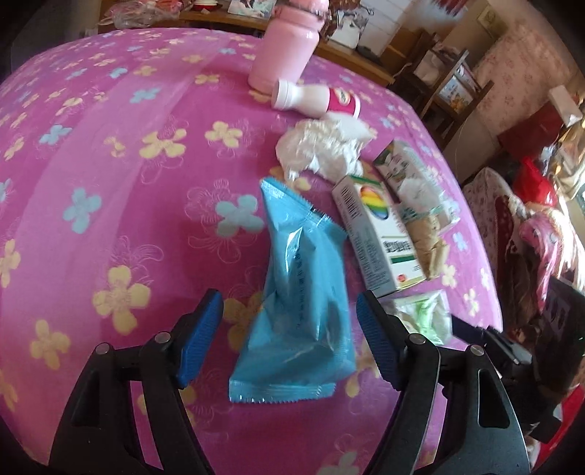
**Quick one: depth of the surface at (176, 122)? A rough figure will do. Use a full sentence.**
In this image, the depth of the surface at (176, 122) is roughly 7 in.

**Can you tell how far the surface at (257, 215) is from the camera? A rough figure will do. Use a full sentence.**
The surface at (257, 215) has a depth from the camera of 7 in.

**What is the distance between the surface at (349, 139) and the surface at (219, 98), measured point to point? A rough figure will do. Use a full sentence.**
Taking depth into account, the surface at (349, 139) and the surface at (219, 98) are 6 in apart.

**Depth comparison between the surface at (218, 149) and the surface at (219, 98): which is farther? Use a full sentence.**
Out of the surface at (218, 149) and the surface at (219, 98), the one further from the camera is the surface at (219, 98).

